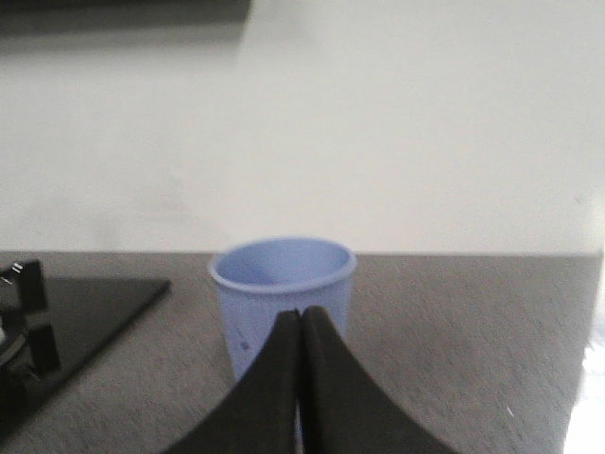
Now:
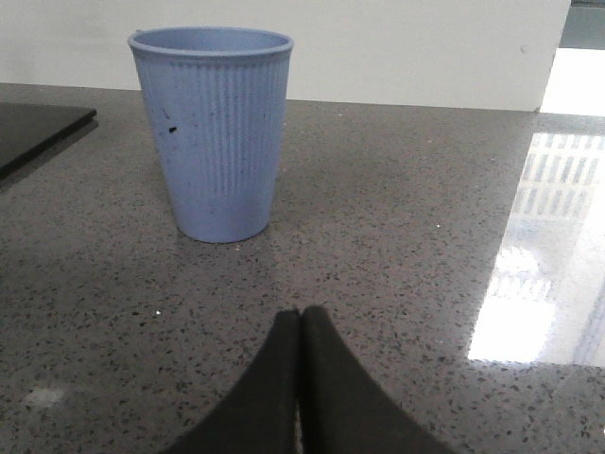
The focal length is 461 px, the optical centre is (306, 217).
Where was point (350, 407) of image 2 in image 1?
on the gripper
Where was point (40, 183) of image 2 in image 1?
[121, 370]
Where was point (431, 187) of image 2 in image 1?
[499, 360]
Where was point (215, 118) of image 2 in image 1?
hidden
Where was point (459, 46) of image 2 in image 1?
[509, 197]
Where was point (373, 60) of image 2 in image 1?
[425, 213]
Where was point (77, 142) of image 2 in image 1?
[155, 317]
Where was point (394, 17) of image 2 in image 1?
[441, 176]
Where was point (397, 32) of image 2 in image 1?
[445, 188]
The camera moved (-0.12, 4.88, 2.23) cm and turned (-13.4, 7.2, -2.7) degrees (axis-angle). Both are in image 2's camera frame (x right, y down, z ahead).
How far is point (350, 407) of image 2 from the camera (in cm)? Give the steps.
In image 1: it moves with the camera, so can't triangulate
Depth ≈ 6.7 cm
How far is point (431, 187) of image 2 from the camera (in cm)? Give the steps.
In image 1: (499, 360)
Lens distortion: small
Corrected for the turn = (499, 360) rotated by (13.4, -7.2, 2.7) degrees = (423, 251)
Parallax in y = 251 - 187 = 64 px
Pixels from centre = 251 - 217 = 34 px
Depth = (focal length * move down - pixels from centre * move ahead) / parallax = (461 * 4.88 - 34 * 2.23) / 64 = (2249.68 - 75.82) / 64 = 2173.86 / 64 = 34.0 cm
